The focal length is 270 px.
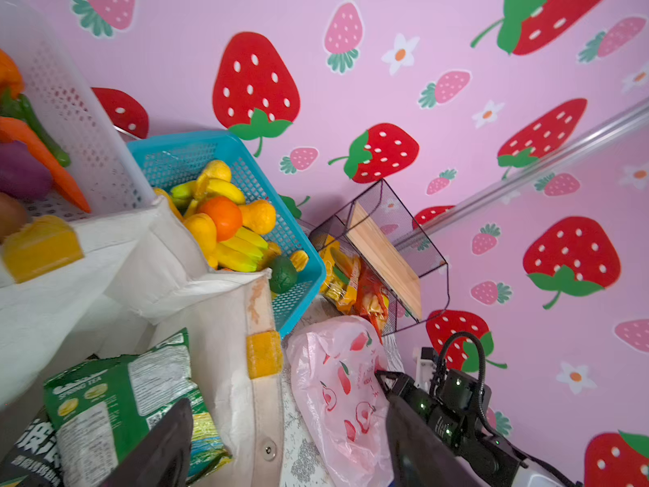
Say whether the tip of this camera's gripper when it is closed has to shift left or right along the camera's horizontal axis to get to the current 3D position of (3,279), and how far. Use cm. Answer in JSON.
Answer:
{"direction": "left", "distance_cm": 17.9}

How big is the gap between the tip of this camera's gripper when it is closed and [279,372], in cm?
19.2

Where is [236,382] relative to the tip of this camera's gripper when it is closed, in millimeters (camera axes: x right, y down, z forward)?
(-80, 79, 176)

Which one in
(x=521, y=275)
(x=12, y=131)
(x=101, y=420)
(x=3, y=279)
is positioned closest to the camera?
(x=3, y=279)

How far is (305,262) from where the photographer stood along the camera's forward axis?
57.7cm

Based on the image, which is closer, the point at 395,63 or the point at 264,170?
the point at 395,63

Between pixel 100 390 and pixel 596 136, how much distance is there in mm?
1092

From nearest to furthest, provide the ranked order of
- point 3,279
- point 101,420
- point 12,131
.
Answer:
point 3,279
point 101,420
point 12,131

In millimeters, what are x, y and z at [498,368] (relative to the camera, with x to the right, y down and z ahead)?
(452, 309, 767)

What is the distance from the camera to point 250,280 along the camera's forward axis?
28.6 centimetres

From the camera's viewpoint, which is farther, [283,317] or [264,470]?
[283,317]

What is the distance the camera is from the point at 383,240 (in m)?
0.733

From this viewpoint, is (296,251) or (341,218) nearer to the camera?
(296,251)

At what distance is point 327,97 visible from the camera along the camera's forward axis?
0.549m

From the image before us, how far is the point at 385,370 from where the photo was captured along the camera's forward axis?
635mm

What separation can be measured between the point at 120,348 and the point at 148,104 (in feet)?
1.296

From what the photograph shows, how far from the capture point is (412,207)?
90.7 cm

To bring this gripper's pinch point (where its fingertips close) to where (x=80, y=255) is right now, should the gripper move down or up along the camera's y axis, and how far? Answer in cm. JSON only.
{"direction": "up", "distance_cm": 4.7}

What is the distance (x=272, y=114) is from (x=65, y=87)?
0.326 meters

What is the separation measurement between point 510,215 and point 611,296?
0.274m

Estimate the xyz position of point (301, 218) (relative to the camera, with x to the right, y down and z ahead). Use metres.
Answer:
(-0.076, -0.068, 0.827)

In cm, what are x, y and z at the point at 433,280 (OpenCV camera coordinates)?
(35.3, 11.6, 94.6)

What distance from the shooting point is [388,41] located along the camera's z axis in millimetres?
496

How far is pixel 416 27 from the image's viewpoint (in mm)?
491

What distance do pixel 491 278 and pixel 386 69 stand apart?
24.27 inches

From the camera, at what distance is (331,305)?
0.722 m

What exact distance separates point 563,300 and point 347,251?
20.67 inches
